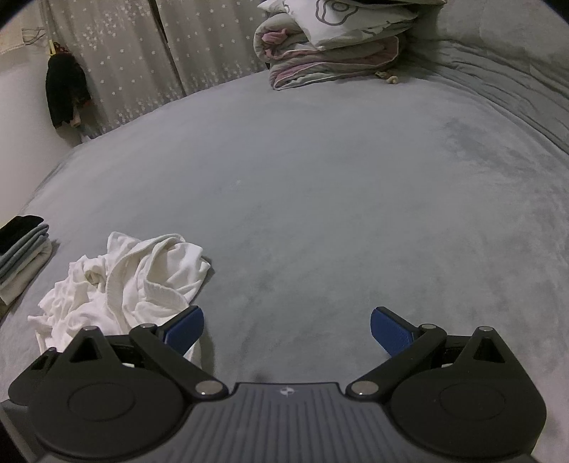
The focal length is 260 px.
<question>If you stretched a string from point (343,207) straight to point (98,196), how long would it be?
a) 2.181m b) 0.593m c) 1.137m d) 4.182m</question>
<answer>b</answer>
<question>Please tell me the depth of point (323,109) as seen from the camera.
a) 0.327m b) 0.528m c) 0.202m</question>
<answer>b</answer>
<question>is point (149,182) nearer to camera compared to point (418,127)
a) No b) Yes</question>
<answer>a</answer>
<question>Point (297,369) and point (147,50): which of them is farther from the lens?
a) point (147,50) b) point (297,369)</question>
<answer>a</answer>
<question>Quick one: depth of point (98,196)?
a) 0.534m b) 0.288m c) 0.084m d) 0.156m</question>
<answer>a</answer>
